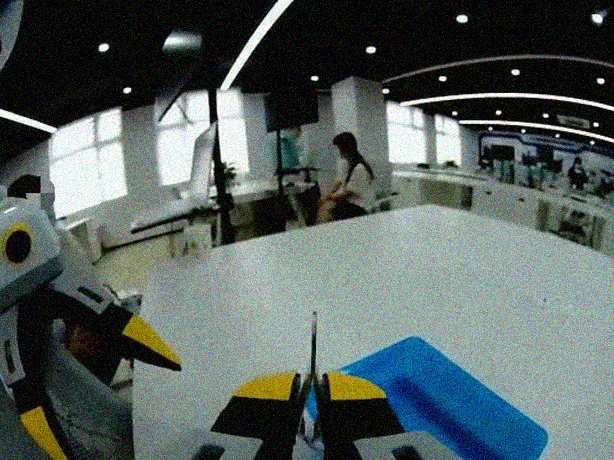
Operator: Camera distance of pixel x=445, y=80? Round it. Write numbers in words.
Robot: Three hundred fifty-one centimetres
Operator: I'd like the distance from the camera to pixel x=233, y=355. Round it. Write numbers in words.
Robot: Twenty-seven centimetres
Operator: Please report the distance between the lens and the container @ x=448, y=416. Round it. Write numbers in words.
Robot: Fifteen centimetres
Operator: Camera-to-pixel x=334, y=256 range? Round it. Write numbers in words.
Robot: Fifty-five centimetres
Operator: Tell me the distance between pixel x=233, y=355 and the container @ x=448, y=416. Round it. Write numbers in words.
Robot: Twenty-four centimetres
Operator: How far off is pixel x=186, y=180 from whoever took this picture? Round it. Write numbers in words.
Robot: Three hundred seventy-five centimetres
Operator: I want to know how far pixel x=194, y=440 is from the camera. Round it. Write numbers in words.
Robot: Four centimetres
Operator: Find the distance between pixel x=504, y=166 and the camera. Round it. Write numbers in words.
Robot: Three hundred ninety-three centimetres
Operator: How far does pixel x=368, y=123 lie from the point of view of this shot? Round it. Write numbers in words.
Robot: Three hundred eighty-seven centimetres
